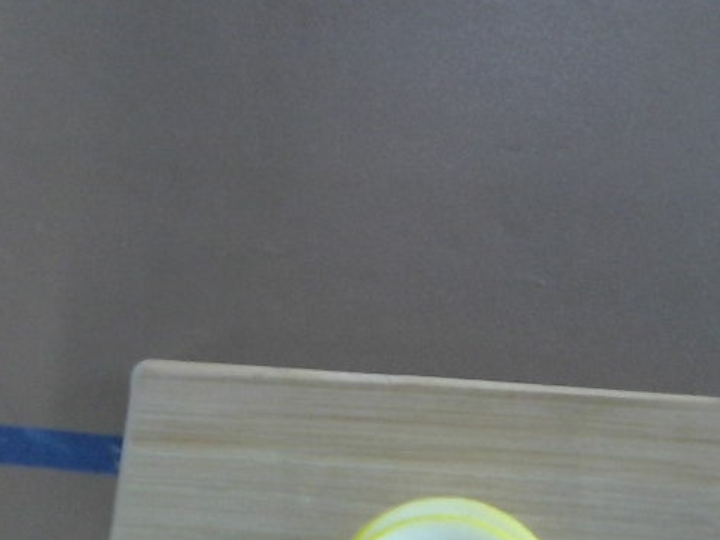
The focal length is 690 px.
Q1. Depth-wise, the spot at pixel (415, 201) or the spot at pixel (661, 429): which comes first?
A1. The spot at pixel (661, 429)

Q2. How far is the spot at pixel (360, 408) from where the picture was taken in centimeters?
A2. Approx. 17.0 centimetres

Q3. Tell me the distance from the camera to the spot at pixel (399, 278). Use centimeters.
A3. Approx. 19.4 centimetres

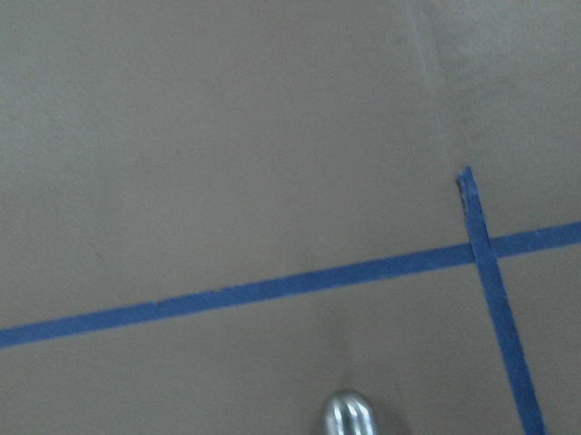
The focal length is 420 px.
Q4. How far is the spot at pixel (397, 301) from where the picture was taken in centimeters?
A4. Approx. 20.5 centimetres

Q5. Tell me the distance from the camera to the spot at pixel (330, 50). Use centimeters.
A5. Approx. 23.3 centimetres

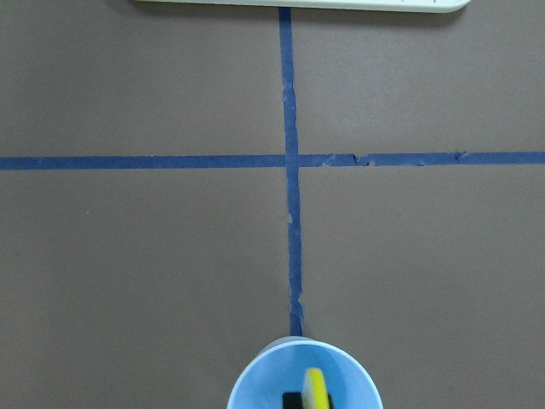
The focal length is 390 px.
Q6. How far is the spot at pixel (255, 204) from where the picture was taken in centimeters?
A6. Approx. 29.1 centimetres

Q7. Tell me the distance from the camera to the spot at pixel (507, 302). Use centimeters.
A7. Approx. 28.5 centimetres

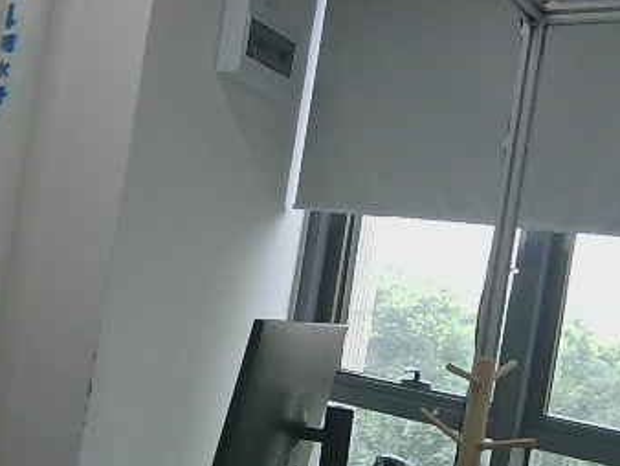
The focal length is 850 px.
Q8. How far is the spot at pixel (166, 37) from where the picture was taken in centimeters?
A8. Approx. 254.8 centimetres

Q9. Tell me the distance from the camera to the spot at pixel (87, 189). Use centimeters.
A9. Approx. 248.7 centimetres

